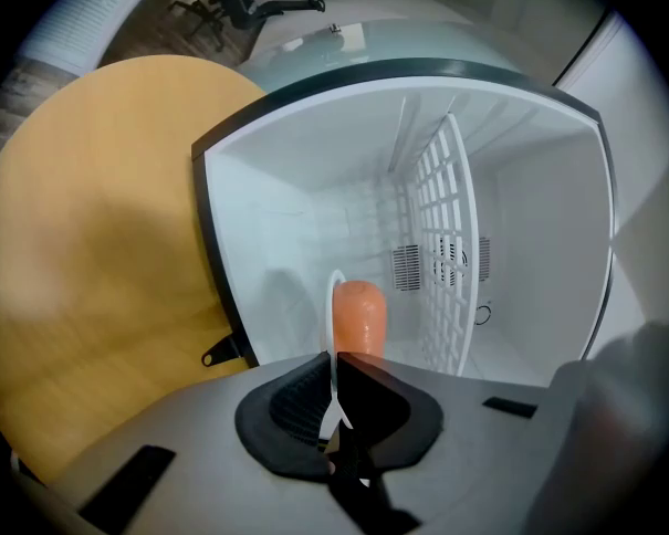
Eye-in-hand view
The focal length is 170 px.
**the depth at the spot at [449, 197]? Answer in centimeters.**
It's 14.5 centimeters away.

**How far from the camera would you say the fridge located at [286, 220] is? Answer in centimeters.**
23.1 centimeters.

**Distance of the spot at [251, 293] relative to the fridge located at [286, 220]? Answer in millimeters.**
About 120 millimeters apart.

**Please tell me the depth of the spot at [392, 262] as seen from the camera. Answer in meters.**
Roughly 0.312 meters.

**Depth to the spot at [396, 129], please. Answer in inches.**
5.1 inches or so.

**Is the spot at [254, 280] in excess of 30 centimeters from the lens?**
no

